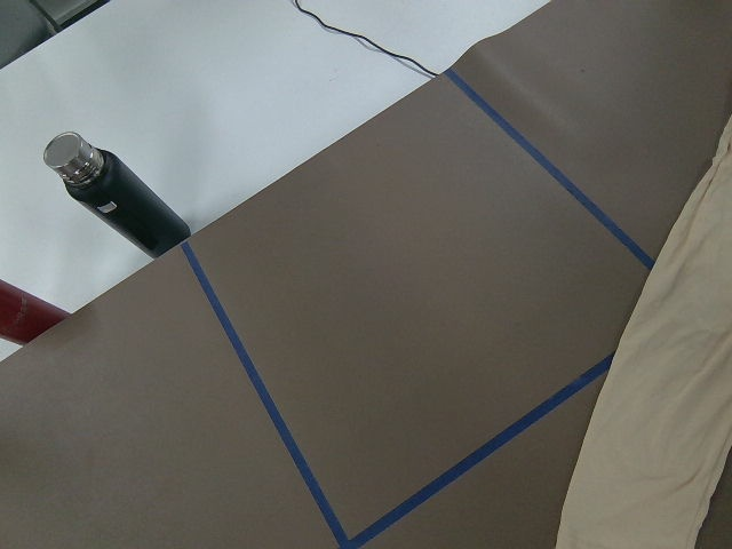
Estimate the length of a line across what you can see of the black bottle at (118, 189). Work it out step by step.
Actual span ≈ 6.7 cm
Edge pixels: (95, 214), (133, 174)
Span in pixels = √((133 - 95)² + (214 - 174)²) = 55 px
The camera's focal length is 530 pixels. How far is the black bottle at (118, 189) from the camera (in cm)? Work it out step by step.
Distance from the camera = focal length · actual span / span in pixels = 530 · 6.7 / 55 = 64.6 cm
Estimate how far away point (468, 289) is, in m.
0.56
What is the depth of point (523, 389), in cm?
51.4
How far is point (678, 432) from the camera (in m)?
0.47
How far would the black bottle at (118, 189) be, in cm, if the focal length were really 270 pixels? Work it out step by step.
Distance from the camera = focal length · actual span / span in pixels = 270 · 6.7 / 55 = 32.9 cm
